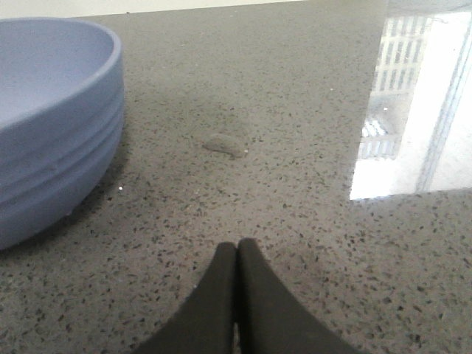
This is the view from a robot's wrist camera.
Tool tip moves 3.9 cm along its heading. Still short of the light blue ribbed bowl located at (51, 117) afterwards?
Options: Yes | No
No
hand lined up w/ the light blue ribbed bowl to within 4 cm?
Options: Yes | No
No
